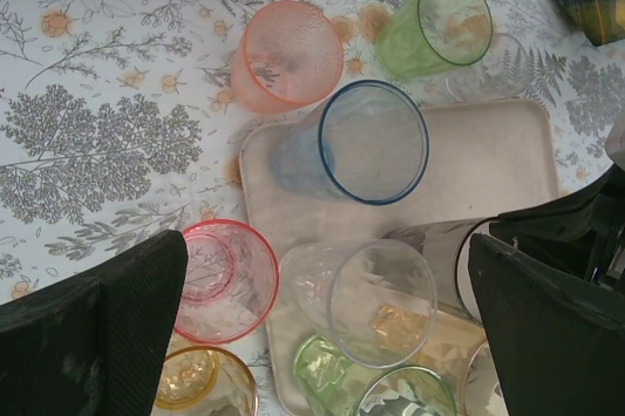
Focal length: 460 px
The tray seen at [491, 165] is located 0.421 m from the end effector's fingertips.
